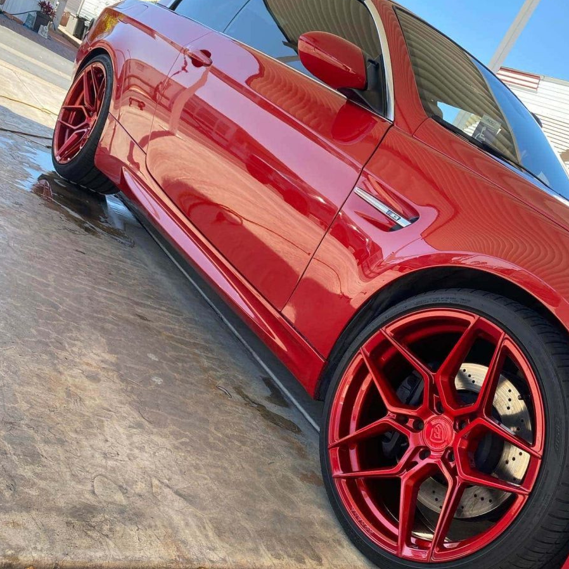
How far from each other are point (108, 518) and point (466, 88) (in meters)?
1.79

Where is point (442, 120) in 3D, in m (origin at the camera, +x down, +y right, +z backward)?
(-0.51, 0.49, -1.96)

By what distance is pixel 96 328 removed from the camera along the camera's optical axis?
206 cm

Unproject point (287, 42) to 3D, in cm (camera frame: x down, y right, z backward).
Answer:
(-91, 1, -236)

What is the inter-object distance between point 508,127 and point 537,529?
4.89 feet

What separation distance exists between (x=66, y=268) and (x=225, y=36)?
118 cm

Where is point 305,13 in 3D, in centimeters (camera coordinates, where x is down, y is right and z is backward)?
(-104, 8, -241)

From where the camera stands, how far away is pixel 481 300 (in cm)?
146

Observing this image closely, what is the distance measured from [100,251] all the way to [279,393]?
1079 mm

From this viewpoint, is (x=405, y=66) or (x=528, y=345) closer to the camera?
(x=528, y=345)

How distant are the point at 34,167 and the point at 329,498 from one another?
280 cm

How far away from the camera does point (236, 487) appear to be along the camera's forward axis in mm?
1612

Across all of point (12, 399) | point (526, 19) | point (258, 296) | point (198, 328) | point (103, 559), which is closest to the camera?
point (103, 559)

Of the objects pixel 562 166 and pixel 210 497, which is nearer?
pixel 210 497

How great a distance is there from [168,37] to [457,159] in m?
1.78

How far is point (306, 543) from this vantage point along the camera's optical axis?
5.03 feet

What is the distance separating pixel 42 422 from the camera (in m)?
1.49

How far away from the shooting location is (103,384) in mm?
1769

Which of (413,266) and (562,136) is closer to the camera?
(413,266)

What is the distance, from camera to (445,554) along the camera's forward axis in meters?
1.38

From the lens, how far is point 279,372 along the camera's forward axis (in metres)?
2.50

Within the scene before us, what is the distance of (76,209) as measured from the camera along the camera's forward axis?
3213mm

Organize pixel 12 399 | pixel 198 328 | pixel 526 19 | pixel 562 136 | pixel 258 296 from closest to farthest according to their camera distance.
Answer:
pixel 12 399, pixel 258 296, pixel 198 328, pixel 526 19, pixel 562 136
